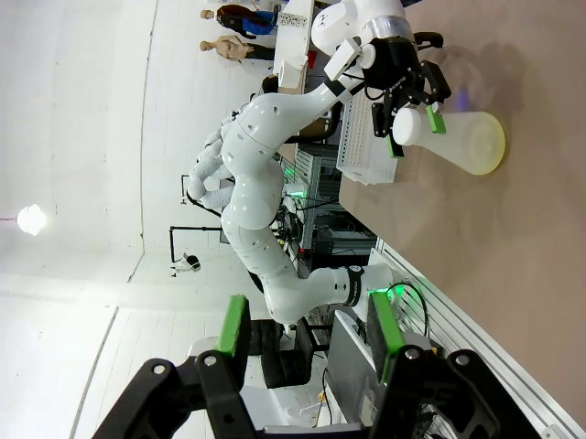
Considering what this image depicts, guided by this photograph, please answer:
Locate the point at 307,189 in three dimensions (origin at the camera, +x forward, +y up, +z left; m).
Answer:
(2.040, 0.208, -0.073)

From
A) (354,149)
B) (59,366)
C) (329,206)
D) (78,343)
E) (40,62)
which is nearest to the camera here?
(354,149)

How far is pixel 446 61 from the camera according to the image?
0.56m

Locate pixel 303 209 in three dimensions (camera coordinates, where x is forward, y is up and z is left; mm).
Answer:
(2046, 85, -50)

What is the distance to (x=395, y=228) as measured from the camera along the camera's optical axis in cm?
75.6

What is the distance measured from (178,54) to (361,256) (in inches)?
155.24

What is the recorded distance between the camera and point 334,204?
2077 millimetres

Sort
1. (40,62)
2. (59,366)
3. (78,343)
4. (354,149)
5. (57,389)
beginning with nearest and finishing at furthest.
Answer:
(354,149)
(57,389)
(59,366)
(78,343)
(40,62)

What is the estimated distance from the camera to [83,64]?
3888 mm

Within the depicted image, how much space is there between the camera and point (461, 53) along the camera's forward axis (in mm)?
510

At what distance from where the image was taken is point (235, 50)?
4132mm

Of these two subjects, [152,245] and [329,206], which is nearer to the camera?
[329,206]

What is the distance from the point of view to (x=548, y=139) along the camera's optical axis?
34.9 centimetres

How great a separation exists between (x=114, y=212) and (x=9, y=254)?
215.9cm

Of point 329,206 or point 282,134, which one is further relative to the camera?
point 329,206

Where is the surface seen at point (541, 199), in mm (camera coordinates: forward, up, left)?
(367, 33, -337)

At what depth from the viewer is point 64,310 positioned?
10.936ft

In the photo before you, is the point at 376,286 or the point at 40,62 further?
the point at 40,62

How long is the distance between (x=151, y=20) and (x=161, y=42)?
416 millimetres

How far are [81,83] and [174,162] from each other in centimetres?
198.6

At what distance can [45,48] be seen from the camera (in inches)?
141.07

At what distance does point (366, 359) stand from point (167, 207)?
15.125 ft

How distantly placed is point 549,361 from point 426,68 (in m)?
0.44
